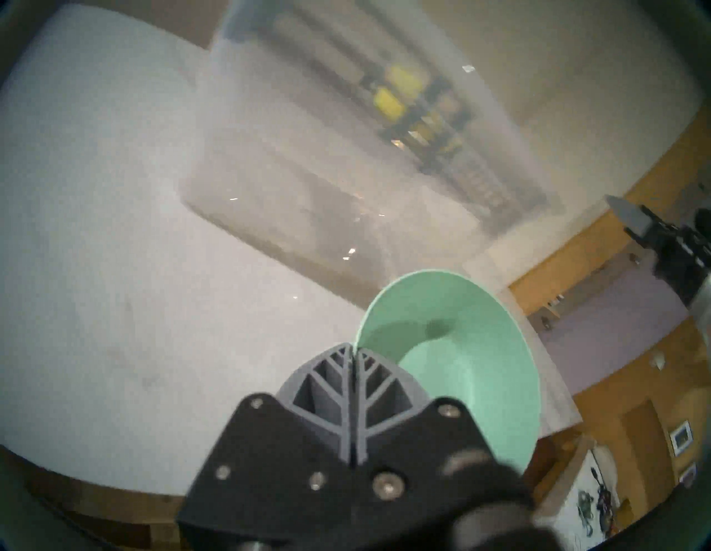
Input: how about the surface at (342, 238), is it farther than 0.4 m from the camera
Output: No.
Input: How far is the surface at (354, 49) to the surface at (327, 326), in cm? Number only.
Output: 23.2
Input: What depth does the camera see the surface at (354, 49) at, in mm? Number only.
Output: 164
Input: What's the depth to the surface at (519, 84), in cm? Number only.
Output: 104.2
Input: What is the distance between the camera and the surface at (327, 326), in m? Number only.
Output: 0.271
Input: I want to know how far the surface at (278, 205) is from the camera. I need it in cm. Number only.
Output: 25.9
